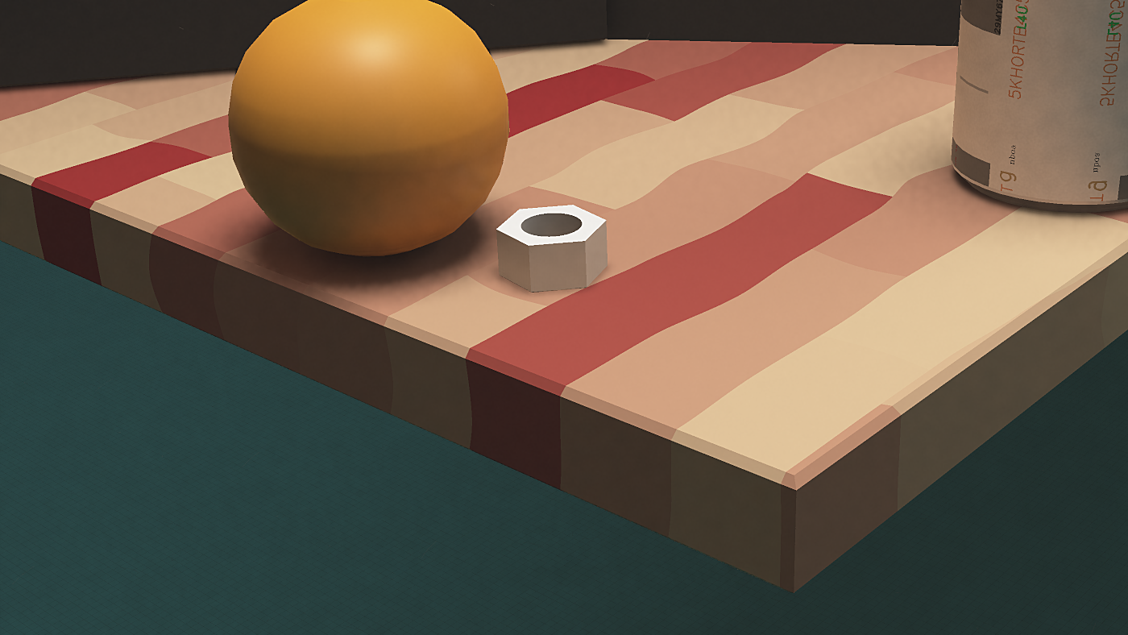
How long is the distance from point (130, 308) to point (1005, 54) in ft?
6.518

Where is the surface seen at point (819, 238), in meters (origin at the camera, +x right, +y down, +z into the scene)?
(0.071, -0.022, 0.461)

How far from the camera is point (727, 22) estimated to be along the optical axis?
0.632 meters

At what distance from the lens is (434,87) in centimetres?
42.4

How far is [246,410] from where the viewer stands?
202.4cm

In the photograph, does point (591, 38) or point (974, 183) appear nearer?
point (974, 183)

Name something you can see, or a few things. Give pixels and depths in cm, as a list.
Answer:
- nut [552,248]: 43.1 cm

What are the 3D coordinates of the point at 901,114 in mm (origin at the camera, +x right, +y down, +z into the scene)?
(113, -68, 552)

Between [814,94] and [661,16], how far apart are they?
0.088 metres

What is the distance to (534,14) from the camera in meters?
0.628

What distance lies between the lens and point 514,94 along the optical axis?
58.7 cm

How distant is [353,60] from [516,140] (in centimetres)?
12.9

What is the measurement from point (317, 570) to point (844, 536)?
139.2 cm

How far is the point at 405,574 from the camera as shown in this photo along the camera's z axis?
66.73 inches

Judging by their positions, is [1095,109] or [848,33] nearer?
[1095,109]

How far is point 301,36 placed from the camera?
42.7 cm

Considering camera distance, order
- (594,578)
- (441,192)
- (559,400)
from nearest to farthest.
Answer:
(559,400) < (441,192) < (594,578)

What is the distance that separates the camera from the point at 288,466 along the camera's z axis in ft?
6.233
